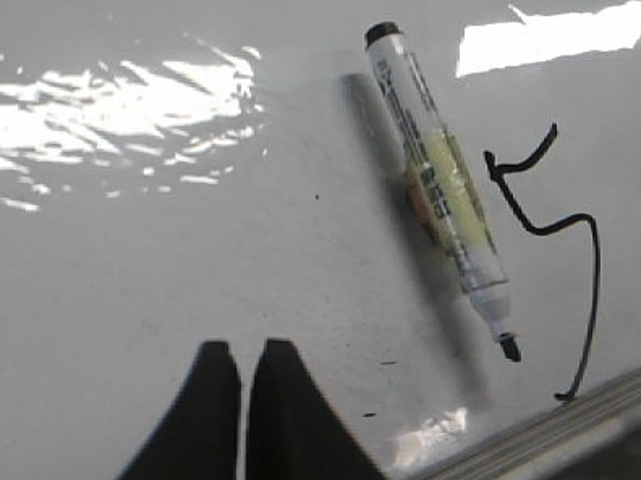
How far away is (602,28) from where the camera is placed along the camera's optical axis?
383 mm

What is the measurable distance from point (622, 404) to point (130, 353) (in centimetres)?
17.5

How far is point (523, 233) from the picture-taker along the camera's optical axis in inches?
11.84

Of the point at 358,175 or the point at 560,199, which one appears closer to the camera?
the point at 358,175

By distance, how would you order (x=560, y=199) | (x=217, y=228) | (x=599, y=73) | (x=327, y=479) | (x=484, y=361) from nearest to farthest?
(x=327, y=479) < (x=217, y=228) < (x=484, y=361) < (x=560, y=199) < (x=599, y=73)

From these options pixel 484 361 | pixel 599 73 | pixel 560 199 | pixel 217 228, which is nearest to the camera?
pixel 217 228

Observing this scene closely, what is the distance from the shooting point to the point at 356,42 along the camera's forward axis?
29.6 cm

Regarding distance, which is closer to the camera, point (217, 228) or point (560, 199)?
point (217, 228)

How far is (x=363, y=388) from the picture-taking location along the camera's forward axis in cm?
24.4

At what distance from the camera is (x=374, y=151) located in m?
0.281

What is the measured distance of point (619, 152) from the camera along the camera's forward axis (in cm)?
34.9

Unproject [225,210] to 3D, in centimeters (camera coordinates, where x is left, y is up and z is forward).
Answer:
(2.9, 0.9, 24.3)

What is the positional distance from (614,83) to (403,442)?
0.208 m

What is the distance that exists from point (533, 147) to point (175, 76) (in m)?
0.149

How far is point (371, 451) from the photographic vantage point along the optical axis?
0.238 metres

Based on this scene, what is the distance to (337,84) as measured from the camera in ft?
0.930

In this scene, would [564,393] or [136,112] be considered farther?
[564,393]

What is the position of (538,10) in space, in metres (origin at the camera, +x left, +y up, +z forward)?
(-0.097, 0.103, 0.362)

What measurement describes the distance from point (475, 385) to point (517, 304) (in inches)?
1.45

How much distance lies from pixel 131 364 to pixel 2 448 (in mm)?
38

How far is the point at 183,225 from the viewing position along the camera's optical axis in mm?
234

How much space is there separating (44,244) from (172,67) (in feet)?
0.247

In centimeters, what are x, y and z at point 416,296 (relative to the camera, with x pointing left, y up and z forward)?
(-3.1, -1.8, 26.6)
